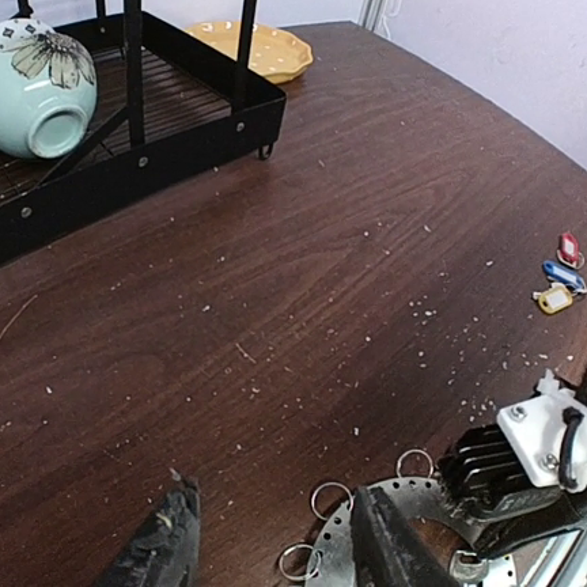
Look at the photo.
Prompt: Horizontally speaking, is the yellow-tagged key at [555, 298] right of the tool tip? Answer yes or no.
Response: yes

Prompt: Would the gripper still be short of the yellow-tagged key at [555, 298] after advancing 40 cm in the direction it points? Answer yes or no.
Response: no

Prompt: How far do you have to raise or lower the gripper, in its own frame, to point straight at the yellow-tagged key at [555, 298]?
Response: 9.3 cm down

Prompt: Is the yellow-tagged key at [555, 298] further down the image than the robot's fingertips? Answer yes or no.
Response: no

